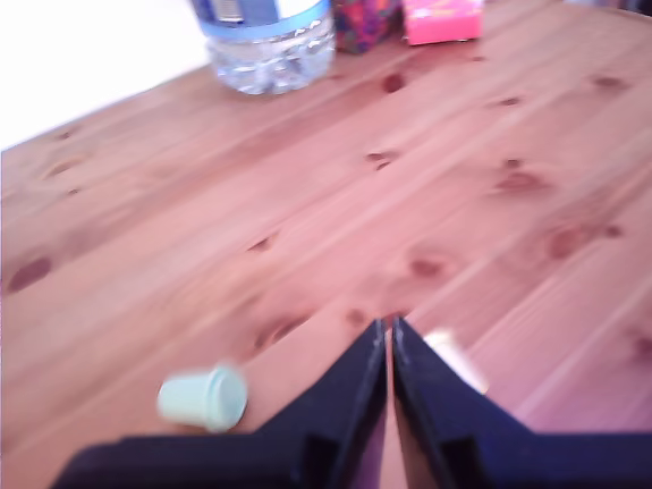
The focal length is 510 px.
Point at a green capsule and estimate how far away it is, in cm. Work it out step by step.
Pixel: (205, 399)
Edge pixels: (157, 398), (246, 398)
Span in pixels = 246 - 157 = 89 px
True span ~ 5.2 cm
Distance = focal length * true span / span in pixels = 510 * 5.2 / 89 = 29.8 cm
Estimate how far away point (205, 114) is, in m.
0.577
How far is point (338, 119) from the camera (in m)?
0.546
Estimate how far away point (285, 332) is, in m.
0.358
